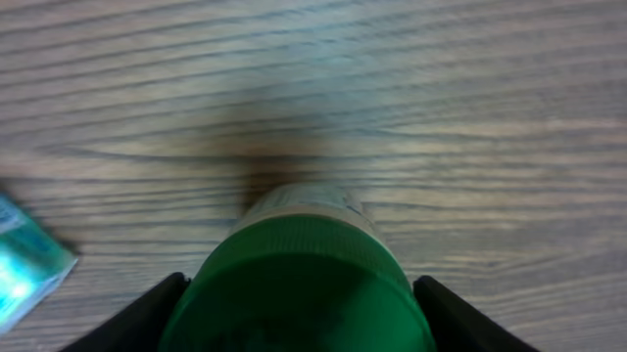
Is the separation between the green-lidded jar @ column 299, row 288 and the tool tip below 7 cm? yep
